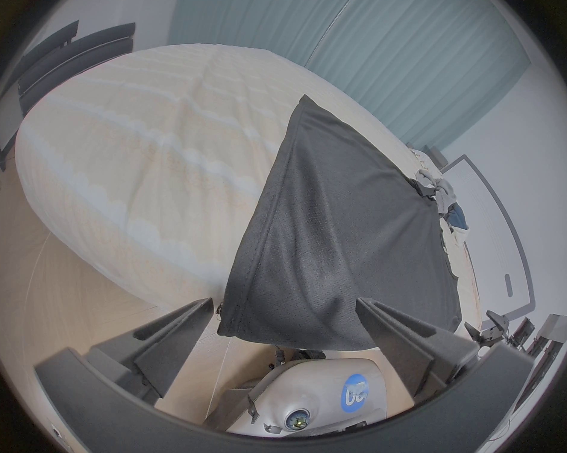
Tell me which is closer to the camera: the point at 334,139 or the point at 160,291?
the point at 160,291

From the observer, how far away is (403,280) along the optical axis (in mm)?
174

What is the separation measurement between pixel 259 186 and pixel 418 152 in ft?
5.691

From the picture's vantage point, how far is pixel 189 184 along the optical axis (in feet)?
0.341

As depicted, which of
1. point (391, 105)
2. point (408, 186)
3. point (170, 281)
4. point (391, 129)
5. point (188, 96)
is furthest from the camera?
point (391, 129)

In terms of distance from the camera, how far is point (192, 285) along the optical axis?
0.087 meters

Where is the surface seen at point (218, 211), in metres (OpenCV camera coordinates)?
(-0.046, -0.011, 0.107)

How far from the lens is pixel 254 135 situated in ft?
0.529

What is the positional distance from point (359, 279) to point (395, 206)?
7.41 inches

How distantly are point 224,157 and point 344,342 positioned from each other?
19.7 centimetres

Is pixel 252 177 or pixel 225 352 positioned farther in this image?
pixel 225 352

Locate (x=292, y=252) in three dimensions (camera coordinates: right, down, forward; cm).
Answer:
(0.7, 1.9, 11.4)

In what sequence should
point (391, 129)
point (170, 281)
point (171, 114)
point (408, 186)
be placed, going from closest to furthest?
point (170, 281) → point (171, 114) → point (408, 186) → point (391, 129)

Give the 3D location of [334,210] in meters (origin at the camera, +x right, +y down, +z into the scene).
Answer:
(0.054, -0.017, 0.160)

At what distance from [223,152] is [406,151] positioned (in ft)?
4.119

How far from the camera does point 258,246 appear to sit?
0.104 meters

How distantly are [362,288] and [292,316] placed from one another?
82mm

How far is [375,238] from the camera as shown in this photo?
0.581ft

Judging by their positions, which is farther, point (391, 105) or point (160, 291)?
point (391, 105)

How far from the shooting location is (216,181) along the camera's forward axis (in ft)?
0.380

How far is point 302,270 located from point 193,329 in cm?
8.1

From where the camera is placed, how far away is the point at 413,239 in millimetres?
231

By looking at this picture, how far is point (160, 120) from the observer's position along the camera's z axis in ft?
0.371
